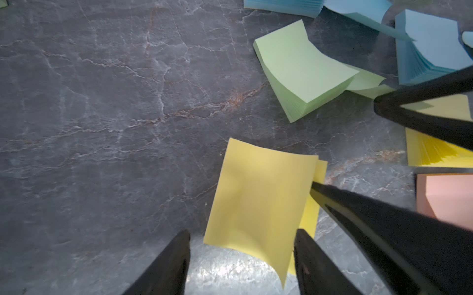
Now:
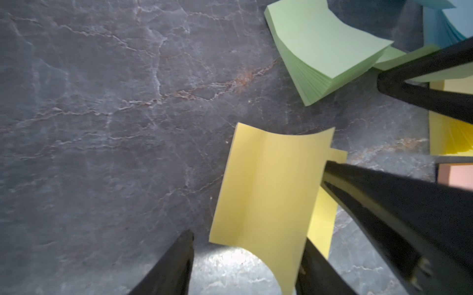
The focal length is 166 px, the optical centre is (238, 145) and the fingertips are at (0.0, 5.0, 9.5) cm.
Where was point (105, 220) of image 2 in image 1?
[113, 223]
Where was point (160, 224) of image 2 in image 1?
[161, 227]
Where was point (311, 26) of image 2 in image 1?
[293, 55]
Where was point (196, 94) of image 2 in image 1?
[194, 114]
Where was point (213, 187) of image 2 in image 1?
[208, 194]
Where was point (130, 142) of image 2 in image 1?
[137, 154]
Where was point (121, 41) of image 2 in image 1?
[132, 70]
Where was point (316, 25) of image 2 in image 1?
[297, 54]
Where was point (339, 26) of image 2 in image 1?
[316, 55]
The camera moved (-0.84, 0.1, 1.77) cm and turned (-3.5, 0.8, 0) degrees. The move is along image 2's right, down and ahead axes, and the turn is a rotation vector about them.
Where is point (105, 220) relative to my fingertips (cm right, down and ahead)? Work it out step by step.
Same point in image 1: (113, 223)
Lens distortion: small
Without the rotation = (113, 223) rotated by (3.5, -0.8, 0) degrees = (113, 212)
Shift in x = 113 − 105 = 8 px, too small to triangulate
Depth ≈ 10.5 cm
Right of the camera ≈ -8.4 cm
Down from the camera ≈ 4.5 cm
From the fingertips = (right, down, depth) − fingertips = (-8.4, 4.5, 10.5) − (0.0, 5.0, 9.5) = (-8.4, -0.5, 1.0) cm
Between the fingers? no
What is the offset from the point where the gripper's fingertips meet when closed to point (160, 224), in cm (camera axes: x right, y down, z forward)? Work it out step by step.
Same point in image 1: (161, 227)
Lens distortion: small
Without the rotation = (161, 227) rotated by (3.5, -0.8, 0) degrees = (160, 215)
Shift in y = 215 − 224 = -9 px, too small to triangulate
Depth ≈ 11.1 cm
Right of the camera ≈ -5.2 cm
Down from the camera ≈ 4.9 cm
From the fingertips = (right, down, depth) − fingertips = (-5.2, 4.9, 11.1) − (0.0, 5.0, 9.5) = (-5.2, -0.1, 1.6) cm
Between the fingers? no
